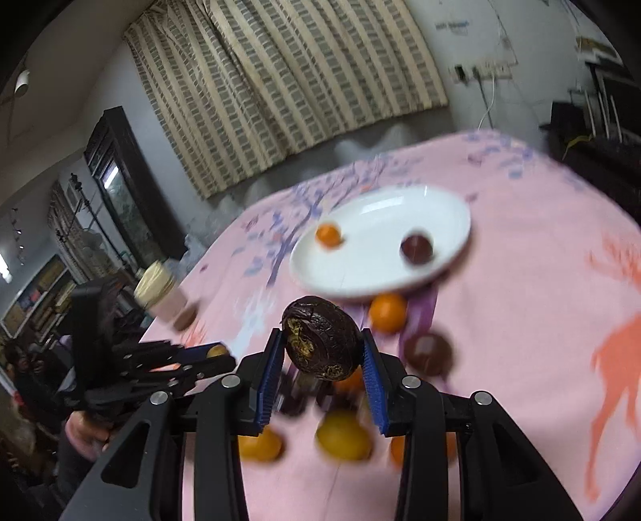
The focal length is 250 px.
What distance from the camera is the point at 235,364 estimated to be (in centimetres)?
21.0

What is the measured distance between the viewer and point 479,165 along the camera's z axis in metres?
0.409

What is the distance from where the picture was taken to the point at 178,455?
49mm

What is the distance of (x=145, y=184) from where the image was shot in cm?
128.2

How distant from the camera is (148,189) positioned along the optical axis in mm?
1314

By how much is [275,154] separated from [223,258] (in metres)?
0.641

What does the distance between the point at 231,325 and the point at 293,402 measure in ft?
0.653

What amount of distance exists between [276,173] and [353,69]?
0.681 metres

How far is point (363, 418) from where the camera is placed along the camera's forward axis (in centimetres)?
16.5

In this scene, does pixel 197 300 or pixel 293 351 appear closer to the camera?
pixel 293 351

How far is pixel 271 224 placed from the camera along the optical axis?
24.15 inches

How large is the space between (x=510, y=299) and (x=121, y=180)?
1969 millimetres

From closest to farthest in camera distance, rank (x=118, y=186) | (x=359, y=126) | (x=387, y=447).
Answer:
(x=387, y=447) < (x=359, y=126) < (x=118, y=186)

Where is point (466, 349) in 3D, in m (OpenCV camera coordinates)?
(0.120, 0.064, 0.173)

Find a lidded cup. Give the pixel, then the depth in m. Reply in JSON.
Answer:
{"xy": [160, 293], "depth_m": 0.365}

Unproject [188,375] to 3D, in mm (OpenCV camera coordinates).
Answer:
(-110, 84, 168)

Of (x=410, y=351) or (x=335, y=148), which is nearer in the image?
(x=410, y=351)

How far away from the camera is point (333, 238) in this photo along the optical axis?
37.2 cm

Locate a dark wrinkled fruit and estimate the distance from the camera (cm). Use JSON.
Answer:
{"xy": [319, 343], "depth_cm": 10.4}

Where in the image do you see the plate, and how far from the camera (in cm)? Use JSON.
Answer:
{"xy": [385, 273], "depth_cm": 29.0}
